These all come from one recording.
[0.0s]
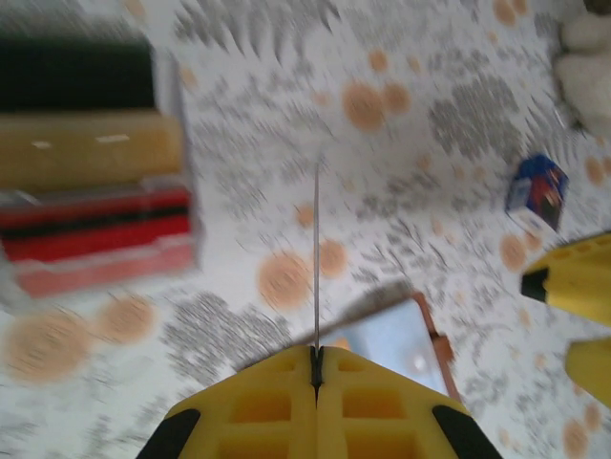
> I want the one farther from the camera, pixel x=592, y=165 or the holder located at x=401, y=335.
pixel x=592, y=165
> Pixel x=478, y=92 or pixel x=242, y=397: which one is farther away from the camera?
pixel x=478, y=92
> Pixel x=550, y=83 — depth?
approx. 48 cm
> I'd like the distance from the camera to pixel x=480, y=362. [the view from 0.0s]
approx. 34 cm
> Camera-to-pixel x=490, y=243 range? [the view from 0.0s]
approx. 38 cm
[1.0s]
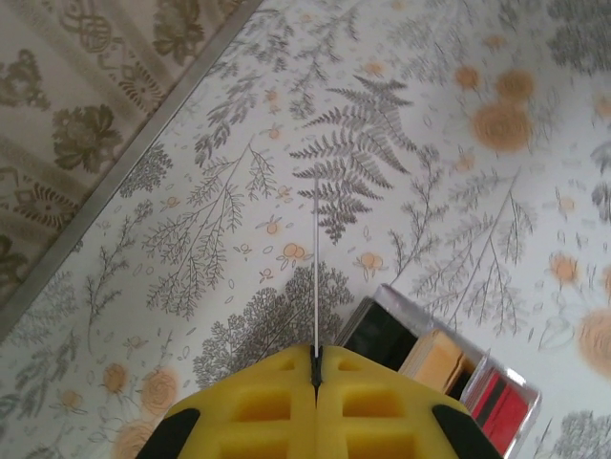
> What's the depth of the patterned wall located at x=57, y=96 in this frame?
approx. 30 cm
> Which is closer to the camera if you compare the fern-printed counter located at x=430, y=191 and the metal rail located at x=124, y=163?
the fern-printed counter
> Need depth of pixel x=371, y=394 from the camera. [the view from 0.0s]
approx. 7 cm
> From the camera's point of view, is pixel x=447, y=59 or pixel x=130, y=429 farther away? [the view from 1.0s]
pixel x=447, y=59
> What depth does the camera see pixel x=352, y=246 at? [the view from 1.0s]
approx. 28 cm
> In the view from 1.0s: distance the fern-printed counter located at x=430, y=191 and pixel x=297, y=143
approx. 12 cm
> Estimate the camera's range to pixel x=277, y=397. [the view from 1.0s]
approx. 7 cm
